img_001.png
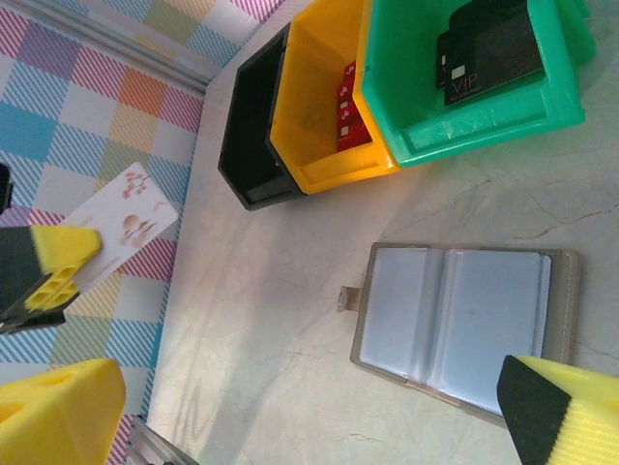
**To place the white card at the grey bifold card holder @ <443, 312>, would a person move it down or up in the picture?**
down

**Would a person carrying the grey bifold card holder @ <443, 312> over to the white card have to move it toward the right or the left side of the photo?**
left

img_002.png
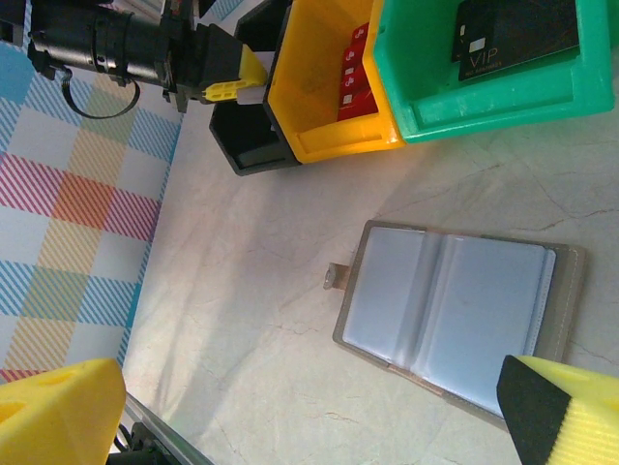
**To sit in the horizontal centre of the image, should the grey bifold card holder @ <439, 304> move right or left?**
left

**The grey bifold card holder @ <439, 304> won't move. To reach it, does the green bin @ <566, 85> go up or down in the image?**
down

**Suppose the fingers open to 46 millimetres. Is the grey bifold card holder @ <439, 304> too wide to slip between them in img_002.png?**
yep

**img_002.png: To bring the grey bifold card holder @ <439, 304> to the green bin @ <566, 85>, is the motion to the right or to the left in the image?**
right

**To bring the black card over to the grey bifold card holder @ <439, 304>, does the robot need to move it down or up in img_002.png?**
down

